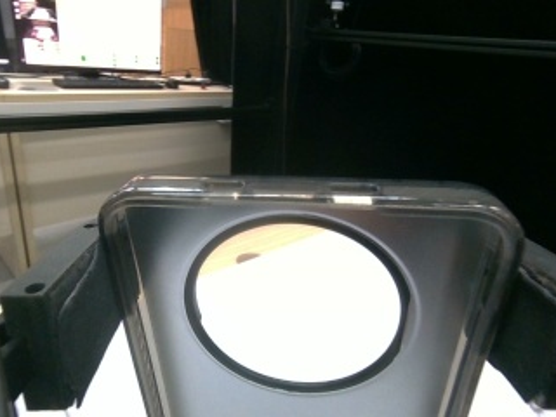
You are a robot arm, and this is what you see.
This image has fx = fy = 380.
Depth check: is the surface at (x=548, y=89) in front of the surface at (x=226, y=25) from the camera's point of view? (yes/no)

Yes

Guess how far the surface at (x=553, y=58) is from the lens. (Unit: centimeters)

Around 103.8 centimetres

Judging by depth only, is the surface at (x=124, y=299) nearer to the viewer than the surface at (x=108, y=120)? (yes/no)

Yes

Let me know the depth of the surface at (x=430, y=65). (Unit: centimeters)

Around 128.6 centimetres

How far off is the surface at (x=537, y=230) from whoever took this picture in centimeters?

Around 113.6 centimetres

